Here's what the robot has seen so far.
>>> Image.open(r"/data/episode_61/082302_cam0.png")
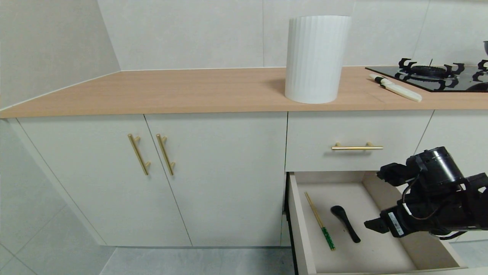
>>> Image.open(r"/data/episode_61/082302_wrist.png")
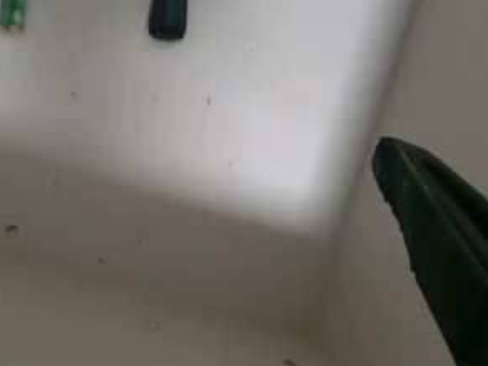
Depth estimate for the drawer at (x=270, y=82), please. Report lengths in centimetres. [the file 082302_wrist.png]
Somewhere near 33.1 centimeters.
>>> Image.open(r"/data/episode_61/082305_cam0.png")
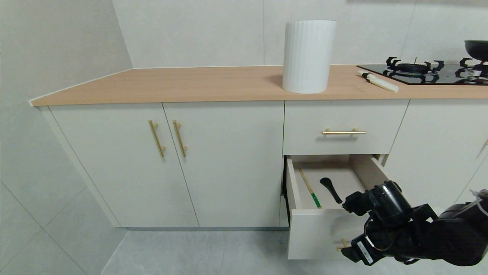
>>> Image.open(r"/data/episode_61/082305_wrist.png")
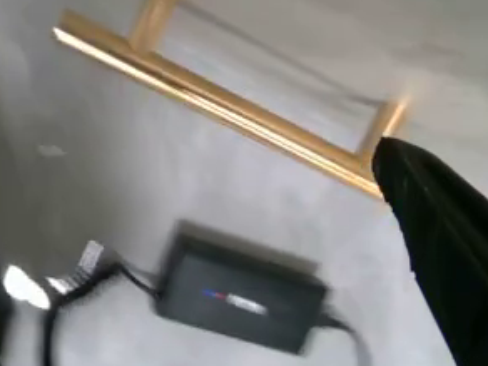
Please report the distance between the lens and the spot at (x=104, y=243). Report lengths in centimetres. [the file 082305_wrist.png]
Depth: 67.2 centimeters.
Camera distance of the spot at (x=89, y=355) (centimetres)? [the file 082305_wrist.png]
71.2 centimeters from the camera.
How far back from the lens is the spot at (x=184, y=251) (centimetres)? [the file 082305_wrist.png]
68.7 centimeters.
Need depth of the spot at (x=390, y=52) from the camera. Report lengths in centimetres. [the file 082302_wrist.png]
33.9 centimeters from the camera.
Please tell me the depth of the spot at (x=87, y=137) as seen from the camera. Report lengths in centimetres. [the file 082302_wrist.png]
30.9 centimeters.
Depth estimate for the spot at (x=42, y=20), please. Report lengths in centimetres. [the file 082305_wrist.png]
That's 56.3 centimeters.
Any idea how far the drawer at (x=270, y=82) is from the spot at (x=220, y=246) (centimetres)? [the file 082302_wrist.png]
Just about 10.4 centimeters.
